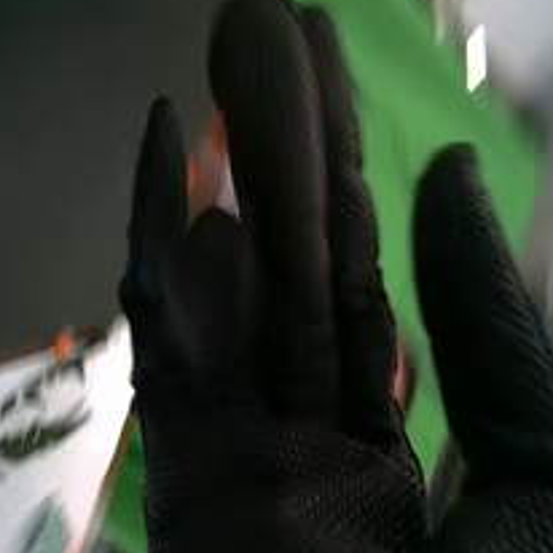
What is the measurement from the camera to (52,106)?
0.158 m

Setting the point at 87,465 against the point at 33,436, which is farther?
the point at 87,465

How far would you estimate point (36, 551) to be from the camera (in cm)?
30.0

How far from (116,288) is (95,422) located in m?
0.113

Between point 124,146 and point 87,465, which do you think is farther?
point 87,465

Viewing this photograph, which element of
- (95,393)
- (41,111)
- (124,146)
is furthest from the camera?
(95,393)

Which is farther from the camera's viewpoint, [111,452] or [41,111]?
[111,452]

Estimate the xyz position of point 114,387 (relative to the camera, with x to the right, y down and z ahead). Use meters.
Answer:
(-0.183, 0.071, 0.342)

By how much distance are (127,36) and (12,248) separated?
9.4 centimetres

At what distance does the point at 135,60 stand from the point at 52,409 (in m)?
0.174

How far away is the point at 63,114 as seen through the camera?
165 mm

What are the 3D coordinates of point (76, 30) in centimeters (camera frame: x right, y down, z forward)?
(-10.3, -7.1, 15.6)

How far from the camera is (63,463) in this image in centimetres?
29.3

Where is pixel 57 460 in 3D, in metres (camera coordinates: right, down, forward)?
(-0.204, 0.097, 0.282)

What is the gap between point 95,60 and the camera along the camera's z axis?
0.565 feet

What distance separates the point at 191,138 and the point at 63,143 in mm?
151

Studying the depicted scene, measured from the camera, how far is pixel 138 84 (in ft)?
0.696

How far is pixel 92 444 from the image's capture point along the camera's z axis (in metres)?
0.342

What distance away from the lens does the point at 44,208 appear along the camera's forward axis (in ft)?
0.575

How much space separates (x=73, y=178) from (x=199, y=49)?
127 mm

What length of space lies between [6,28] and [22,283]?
88mm

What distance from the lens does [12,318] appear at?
0.593 feet

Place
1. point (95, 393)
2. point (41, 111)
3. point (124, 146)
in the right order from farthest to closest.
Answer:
1. point (95, 393)
2. point (124, 146)
3. point (41, 111)
